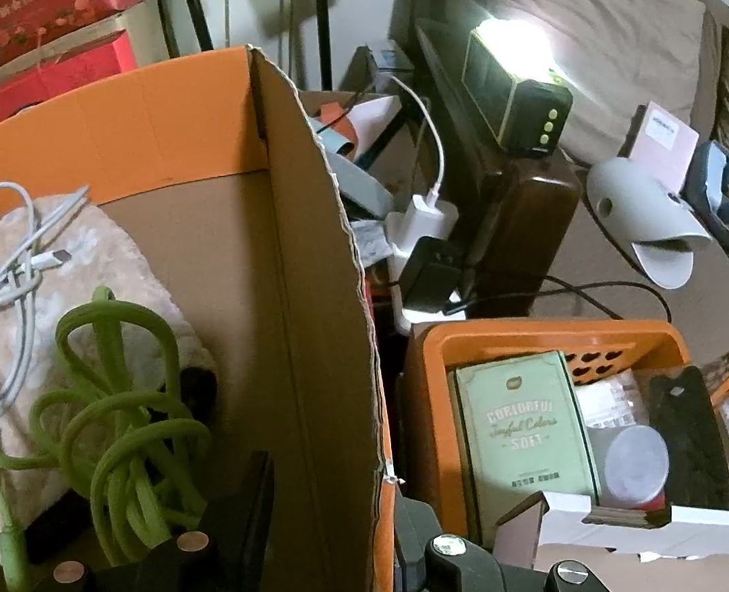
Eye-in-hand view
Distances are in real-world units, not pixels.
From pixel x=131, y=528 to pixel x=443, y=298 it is 13.7 inches.
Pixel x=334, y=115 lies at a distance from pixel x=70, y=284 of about 21.6 inches.
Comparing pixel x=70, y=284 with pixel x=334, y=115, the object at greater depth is pixel x=334, y=115.
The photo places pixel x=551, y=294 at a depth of 17.4 inches.
